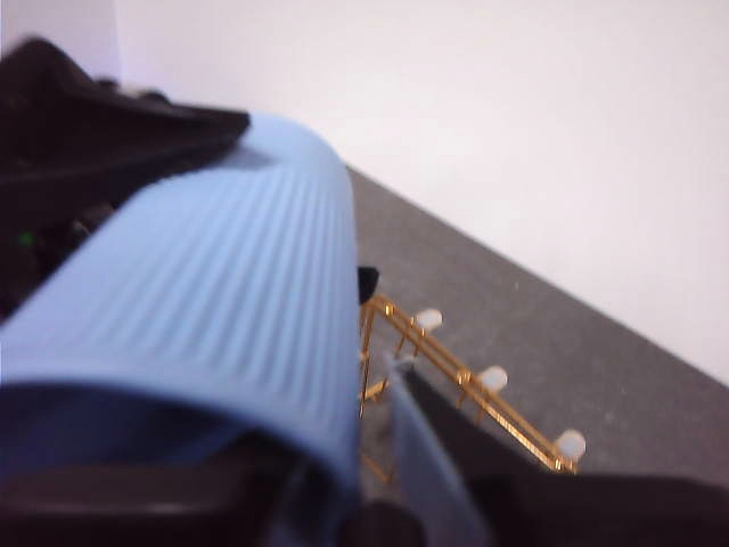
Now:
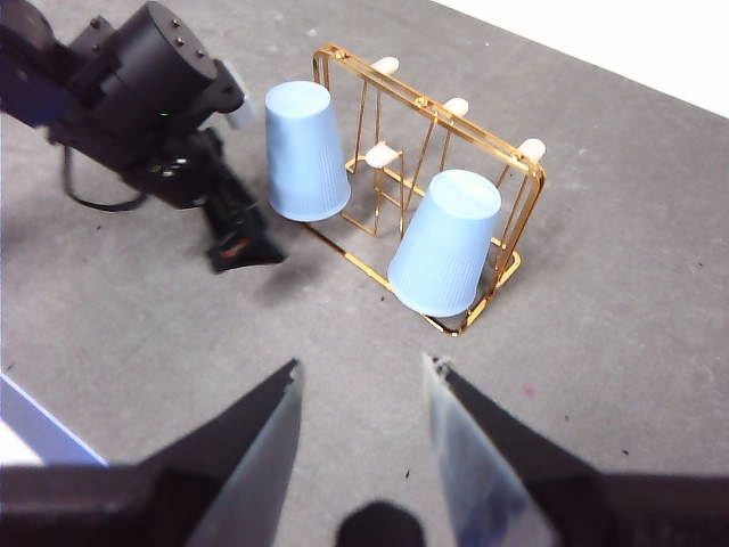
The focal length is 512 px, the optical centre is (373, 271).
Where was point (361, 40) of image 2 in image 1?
[399, 263]
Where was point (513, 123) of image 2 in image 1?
[540, 373]
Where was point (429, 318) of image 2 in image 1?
out of view
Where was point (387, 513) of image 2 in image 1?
out of view
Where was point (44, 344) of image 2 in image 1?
out of view
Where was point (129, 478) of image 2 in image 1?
on the gripper
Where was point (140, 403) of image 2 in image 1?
out of view
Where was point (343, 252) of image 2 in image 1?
hidden
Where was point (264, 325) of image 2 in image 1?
out of view
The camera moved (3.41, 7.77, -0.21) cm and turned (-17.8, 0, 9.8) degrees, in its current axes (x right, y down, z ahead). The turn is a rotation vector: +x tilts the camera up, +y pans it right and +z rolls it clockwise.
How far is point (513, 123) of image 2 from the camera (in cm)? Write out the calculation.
Match in image 1: (540, 373)
Lens distortion: small
With the camera's turn undone = (540, 373) rotated by (17.8, 0, -9.8) degrees = (540, 183)
Shift in y = 183 - 123 = 60 px
Pixels from centre = 183 - 271 = -88 px
Depth = (focal length · move down - pixels from centre · move ahead) / shift = (512 · 7.77 - (-88) · (-0.21)) / 60 = (3978.24 - 18.48) / 60 = 3959.76 / 60 = 66.0 cm
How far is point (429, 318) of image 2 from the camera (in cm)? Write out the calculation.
Match in image 1: out of view, so can't triangulate
Estimated depth ≈ 49.2 cm
